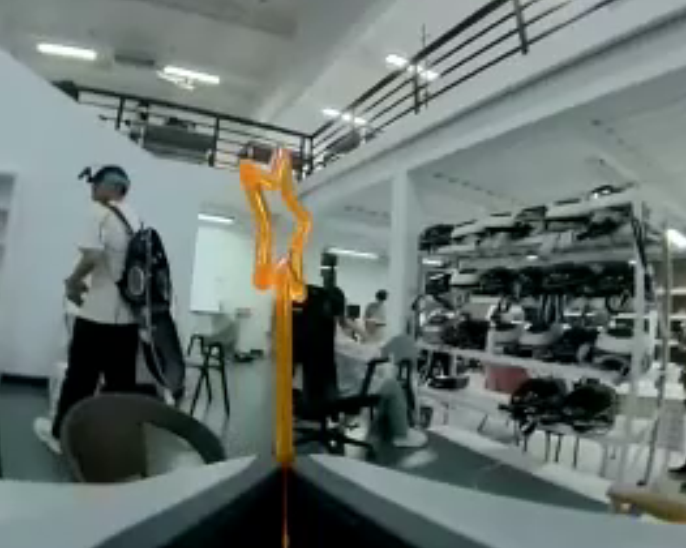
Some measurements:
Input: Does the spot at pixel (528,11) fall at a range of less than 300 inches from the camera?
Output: Yes.
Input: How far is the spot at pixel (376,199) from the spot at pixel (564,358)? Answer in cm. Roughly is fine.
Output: 305 centimeters.
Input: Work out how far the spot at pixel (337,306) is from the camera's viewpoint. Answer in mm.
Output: 2459 millimeters.
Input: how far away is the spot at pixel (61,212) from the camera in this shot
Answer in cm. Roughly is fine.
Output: 288 centimeters.
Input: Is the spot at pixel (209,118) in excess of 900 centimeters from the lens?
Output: No.
